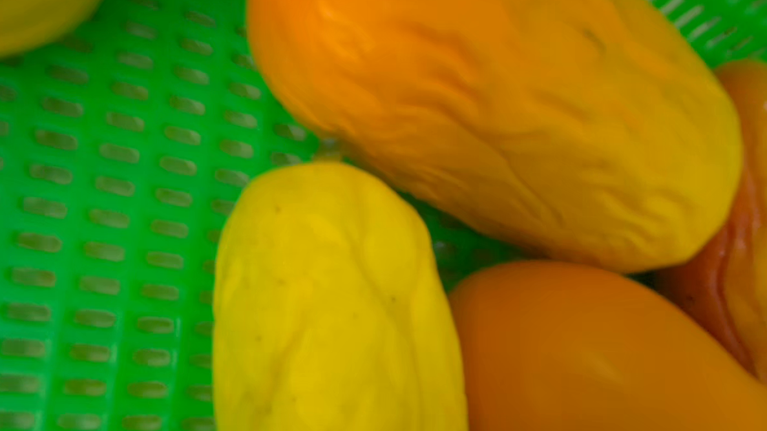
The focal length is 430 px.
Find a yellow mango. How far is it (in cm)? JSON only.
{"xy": [338, 386], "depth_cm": 6.3}
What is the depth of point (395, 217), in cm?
7.2
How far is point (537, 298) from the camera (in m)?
0.09
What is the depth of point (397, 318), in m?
0.07
